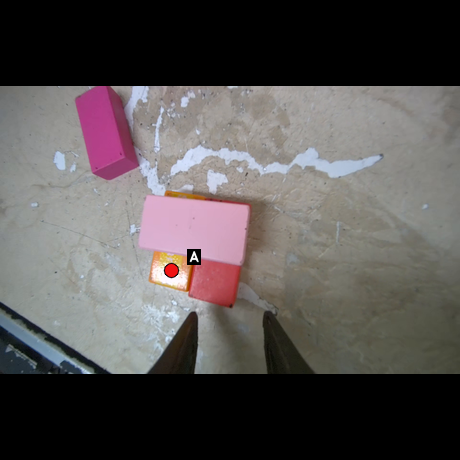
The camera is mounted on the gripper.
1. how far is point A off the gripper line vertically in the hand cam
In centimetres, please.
1.9 cm up relative to the gripper axis.
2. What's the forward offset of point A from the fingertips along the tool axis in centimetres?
Around 2.0 cm to go.
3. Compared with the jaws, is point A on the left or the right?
Point A? left.
